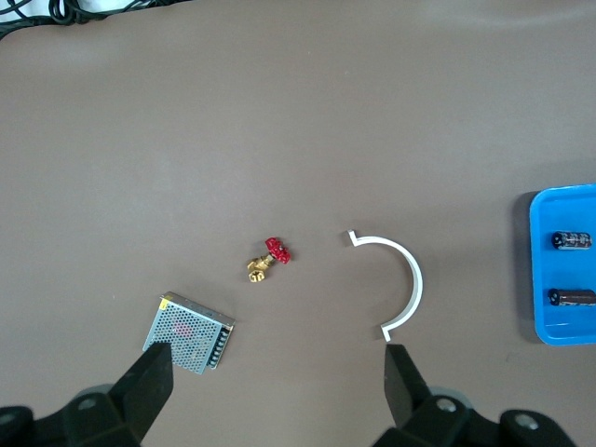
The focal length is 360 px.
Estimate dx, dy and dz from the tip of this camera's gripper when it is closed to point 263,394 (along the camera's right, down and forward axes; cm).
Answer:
(-5.8, 23.8, 48.2)

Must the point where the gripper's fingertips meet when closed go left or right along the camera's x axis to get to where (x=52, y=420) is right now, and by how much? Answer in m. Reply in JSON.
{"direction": "left", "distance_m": 0.062}

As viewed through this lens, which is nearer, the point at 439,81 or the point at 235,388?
the point at 439,81

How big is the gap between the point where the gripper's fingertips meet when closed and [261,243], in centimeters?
46.6

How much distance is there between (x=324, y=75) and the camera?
60.2cm

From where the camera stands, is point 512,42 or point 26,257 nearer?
point 512,42

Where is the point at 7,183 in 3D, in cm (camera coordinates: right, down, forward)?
(-51.3, -7.6, 62.7)

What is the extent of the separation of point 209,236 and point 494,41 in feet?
1.90

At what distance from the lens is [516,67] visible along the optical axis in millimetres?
595

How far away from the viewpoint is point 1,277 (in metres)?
0.64

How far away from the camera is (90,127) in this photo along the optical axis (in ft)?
2.02

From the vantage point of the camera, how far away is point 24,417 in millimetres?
98

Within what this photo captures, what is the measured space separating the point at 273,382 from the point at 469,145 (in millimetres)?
534

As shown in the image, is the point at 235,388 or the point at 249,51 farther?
the point at 235,388

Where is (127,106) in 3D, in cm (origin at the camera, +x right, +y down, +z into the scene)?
(-29.7, -20.7, 61.3)

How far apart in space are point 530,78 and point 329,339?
557 mm

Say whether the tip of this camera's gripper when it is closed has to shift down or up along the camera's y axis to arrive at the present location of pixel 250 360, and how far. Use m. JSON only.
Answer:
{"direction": "down", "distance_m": 0.176}

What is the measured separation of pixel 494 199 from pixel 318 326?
374 mm

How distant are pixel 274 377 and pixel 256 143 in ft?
1.35

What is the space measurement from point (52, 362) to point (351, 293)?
1.822 feet

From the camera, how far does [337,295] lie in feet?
2.06

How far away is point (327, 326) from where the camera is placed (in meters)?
0.63

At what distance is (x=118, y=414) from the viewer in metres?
0.10

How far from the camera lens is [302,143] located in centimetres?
61.1

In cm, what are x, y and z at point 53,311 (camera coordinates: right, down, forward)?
(-44.5, 15.1, 64.3)
